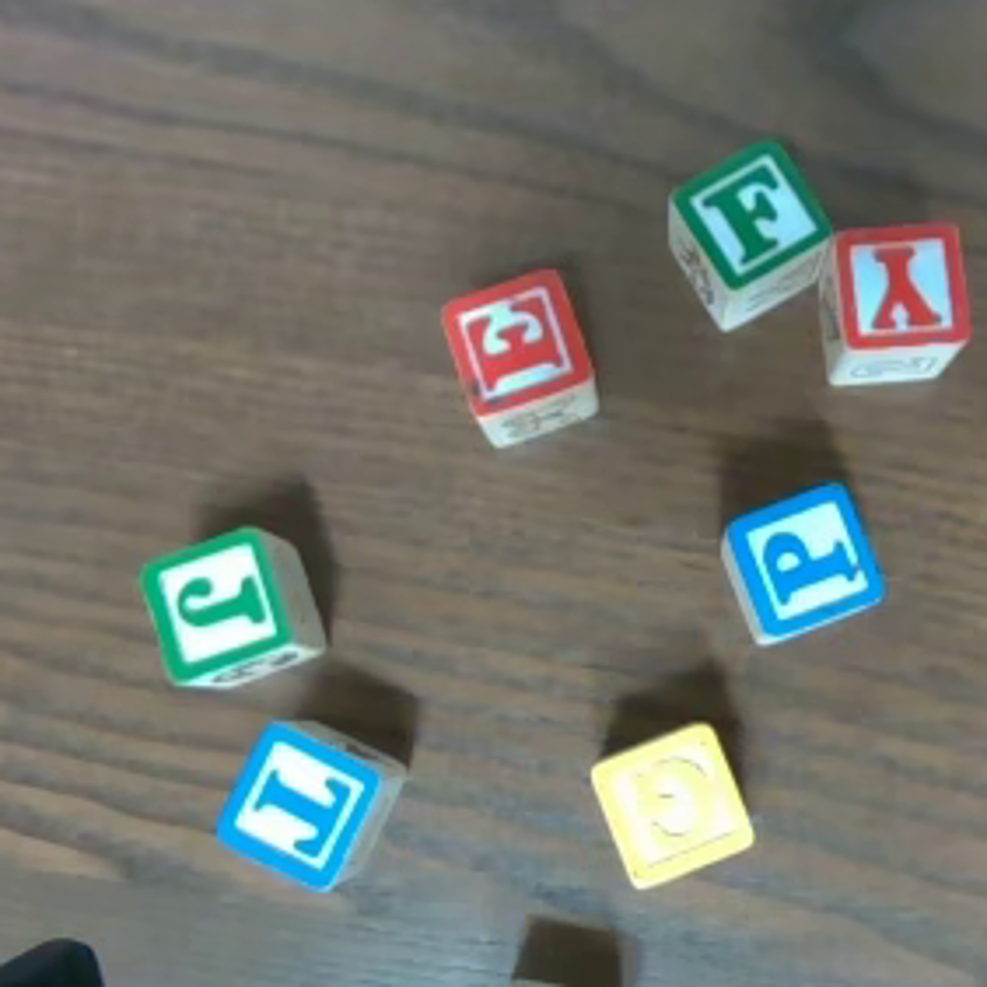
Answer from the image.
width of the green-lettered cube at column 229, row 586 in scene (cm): 3.6
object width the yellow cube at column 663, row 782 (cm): 3.0
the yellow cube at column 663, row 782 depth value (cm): 26.2
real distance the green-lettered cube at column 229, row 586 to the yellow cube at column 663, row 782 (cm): 11.1
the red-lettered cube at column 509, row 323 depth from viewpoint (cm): 27.2
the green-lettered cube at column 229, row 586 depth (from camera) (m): 0.266
